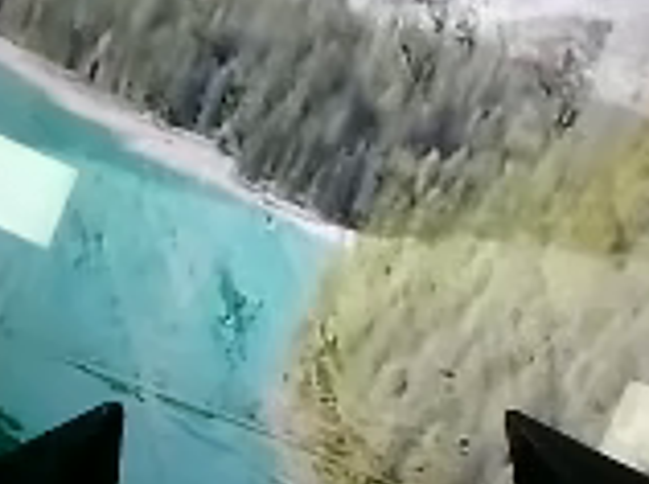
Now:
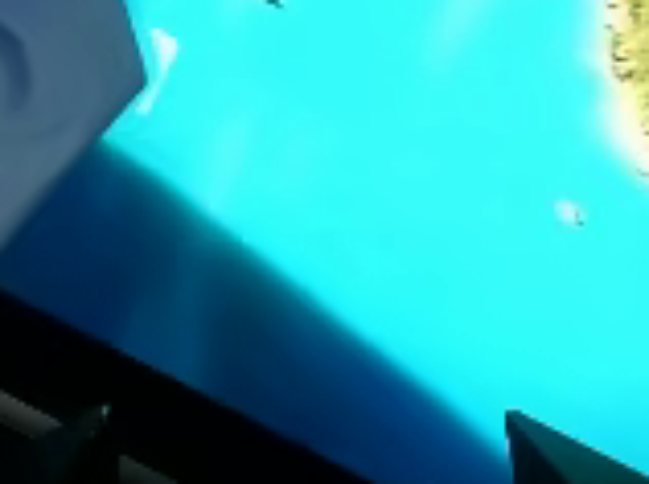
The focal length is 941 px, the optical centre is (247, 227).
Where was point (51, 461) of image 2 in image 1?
on the gripper
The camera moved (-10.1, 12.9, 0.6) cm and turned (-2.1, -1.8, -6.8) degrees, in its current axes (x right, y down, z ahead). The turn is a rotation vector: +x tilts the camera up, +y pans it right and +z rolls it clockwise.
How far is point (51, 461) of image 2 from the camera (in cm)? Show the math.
In image 1: it moves with the camera, so can't triangulate
Depth ~ 16.0 cm
